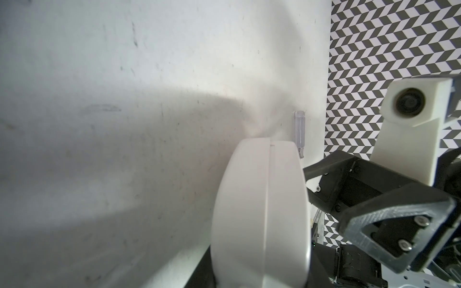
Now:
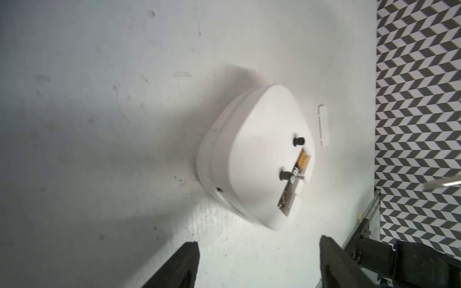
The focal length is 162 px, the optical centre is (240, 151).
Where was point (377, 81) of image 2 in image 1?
[327, 83]
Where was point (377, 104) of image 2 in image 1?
[326, 105]
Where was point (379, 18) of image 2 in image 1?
[332, 22]
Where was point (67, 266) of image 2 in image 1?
out of view
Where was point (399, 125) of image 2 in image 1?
[341, 124]
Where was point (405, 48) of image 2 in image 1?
[350, 56]
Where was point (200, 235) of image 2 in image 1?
out of view
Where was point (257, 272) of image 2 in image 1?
out of view
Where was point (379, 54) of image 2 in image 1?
[330, 58]
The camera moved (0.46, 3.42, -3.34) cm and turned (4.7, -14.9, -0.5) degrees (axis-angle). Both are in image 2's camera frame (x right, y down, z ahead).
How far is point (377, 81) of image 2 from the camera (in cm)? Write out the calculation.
In image 1: (327, 83)
Lens distortion: small
With the camera's turn undone = (327, 83) rotated by (-4.7, 14.9, 0.5) degrees = (388, 87)
Parallax in x = 388 - 377 = 11 px
Pixels from centre = 388 - 240 = 148 px
Depth = (focal length · move right - pixels from centre · move ahead) / parallax = (162 · 0.46 - 148 · (-3.34)) / 11 = (74.52 - (-494.32)) / 11 = 568.84 / 11 = 51.7 cm
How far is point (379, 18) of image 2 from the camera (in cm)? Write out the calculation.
In image 1: (332, 22)
Lens distortion: small, but non-square pixels can throw off triangulation
Estimated depth ≈ 48.8 cm
